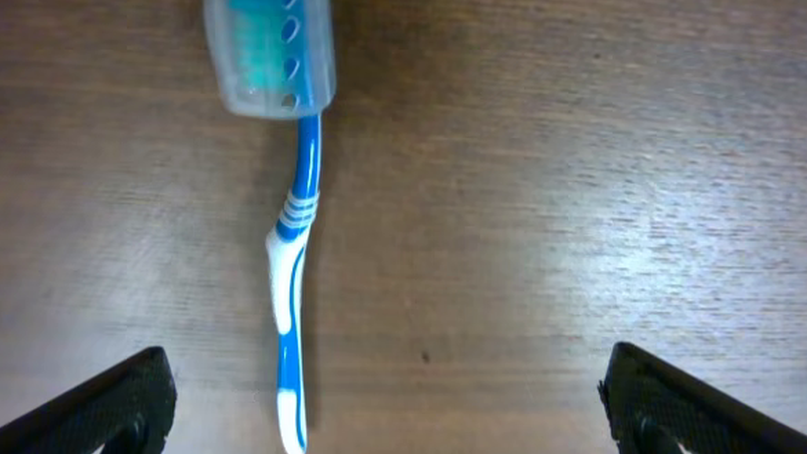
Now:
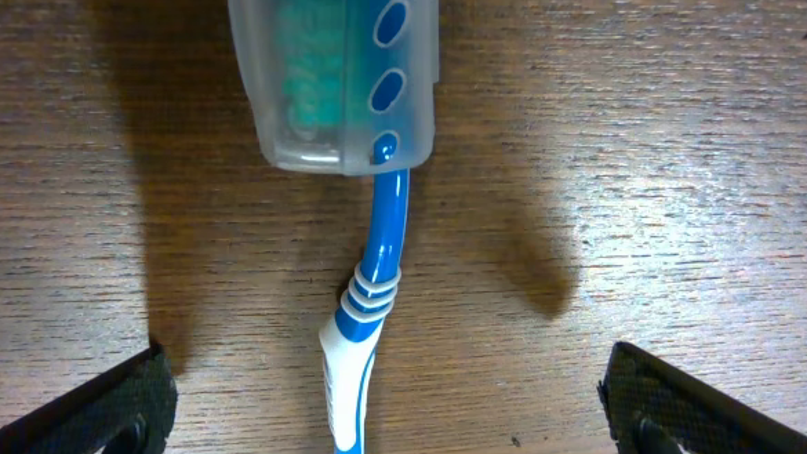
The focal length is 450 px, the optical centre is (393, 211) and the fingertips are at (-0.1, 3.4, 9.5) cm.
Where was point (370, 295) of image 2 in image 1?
[297, 208]
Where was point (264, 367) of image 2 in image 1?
[229, 269]
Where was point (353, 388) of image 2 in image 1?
[288, 278]
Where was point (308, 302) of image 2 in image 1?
[261, 219]
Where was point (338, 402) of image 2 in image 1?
[277, 291]
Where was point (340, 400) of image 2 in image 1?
[278, 289]
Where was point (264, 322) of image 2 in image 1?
[229, 231]
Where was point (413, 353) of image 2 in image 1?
[341, 268]
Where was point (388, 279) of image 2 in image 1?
[310, 195]
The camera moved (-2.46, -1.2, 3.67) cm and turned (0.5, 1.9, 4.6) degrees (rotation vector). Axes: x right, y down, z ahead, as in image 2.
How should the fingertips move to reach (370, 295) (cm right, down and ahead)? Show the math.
In image 1: (297, 208)
Lens distortion: small
Without the rotation = (297, 208) rotated by (-0.5, -1.9, -4.6) degrees = (282, 220)
Parallax in x = 282 - 370 = -88 px
Pixels from centre = 282 - 393 = -111 px
Depth = (focal length · move right - pixels from centre · move ahead) / parallax = (450 · (-2.46) - (-111) · 3.67) / (-88) = (-1107 - (-407.37)) / (-88) = -699.63 / (-88) = 8.0 cm
Right of the camera = (x - centre x) · depth / focal length = (370 - 393) · 8.0 / 450 = -0.4 cm
Down from the camera = (y - centre y) · depth / focal length = (295 - 211) · 8.0 / 450 = 1.5 cm
Offset = (right, down, depth) - fingertips = (-0.4, 1.5, 8.0) - (-0.1, 3.4, 9.5) = (-0.3, -1.9, -1.5) cm
Between the fingers? no
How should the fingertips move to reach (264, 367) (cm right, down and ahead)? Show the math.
In image 1: (229, 269)
Lens distortion: small
Without the rotation = (229, 269) rotated by (-0.5, -1.9, -4.6) degrees = (217, 288)
Parallax in y = 288 - 367 = -79 px
Pixels from centre = 288 - 211 = 77 px
Depth = (focal length · move down - pixels from centre · move ahead) / parallax = (450 · (-1.2) - 77 · 3.67) / (-79) = (-540 - 282.59) / (-79) = -822.59 / (-79) = 10.4 cm
Right of the camera = (x - centre x) · depth / focal length = (264 - 393) · 10.4 / 450 = -3.0 cm
Down from the camera = (y - centre y) · depth / focal length = (367 - 211) · 10.4 / 450 = 3.6 cm
Offset = (right, down, depth) - fingertips = (-3.0, 3.6, 10.4) - (-0.1, 3.4, 9.5) = (-2.9, 0.2, 0.9) cm
Between the fingers? maybe
